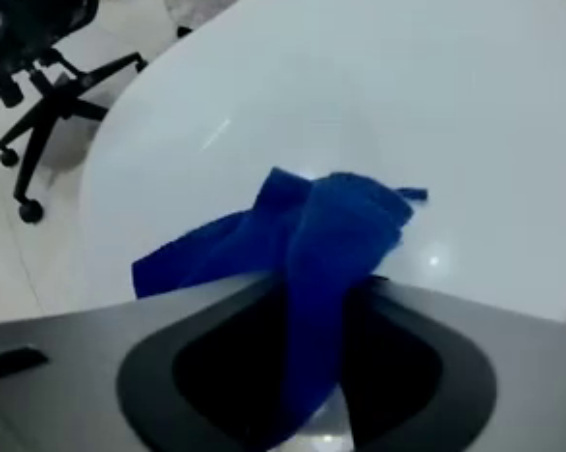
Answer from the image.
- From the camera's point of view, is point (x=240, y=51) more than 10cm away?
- Yes.
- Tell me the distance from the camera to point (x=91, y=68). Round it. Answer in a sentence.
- Point (x=91, y=68) sits about 110cm away.
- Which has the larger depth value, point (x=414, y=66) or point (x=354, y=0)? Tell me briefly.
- Probably point (x=354, y=0).
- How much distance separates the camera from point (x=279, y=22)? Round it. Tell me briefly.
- Depth: 22cm.
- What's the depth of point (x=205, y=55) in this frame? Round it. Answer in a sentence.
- Its depth is about 23cm.
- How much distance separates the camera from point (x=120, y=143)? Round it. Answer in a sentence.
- I'd estimate 21cm.
